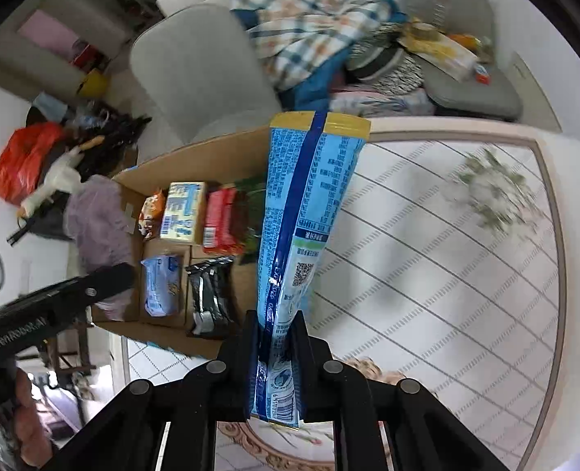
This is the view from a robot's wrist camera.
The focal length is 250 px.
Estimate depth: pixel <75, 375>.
1232 millimetres
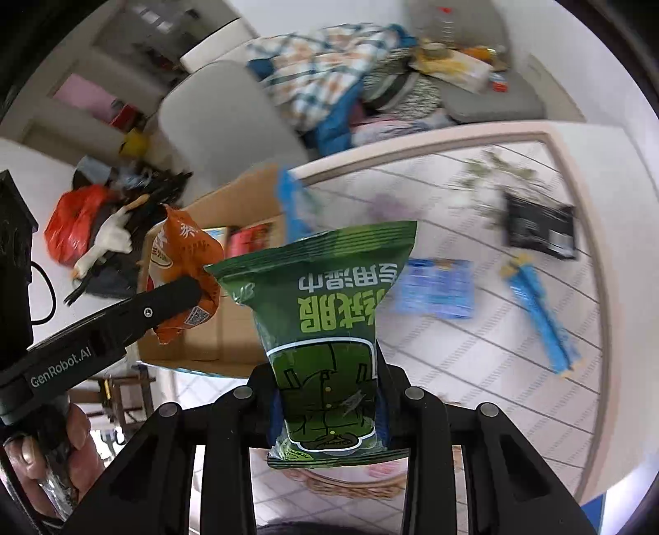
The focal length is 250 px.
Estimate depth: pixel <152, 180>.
1552 millimetres
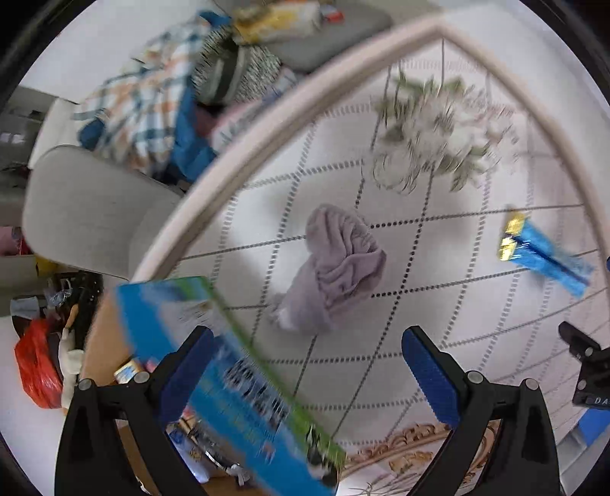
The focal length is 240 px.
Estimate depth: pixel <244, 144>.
201 millimetres
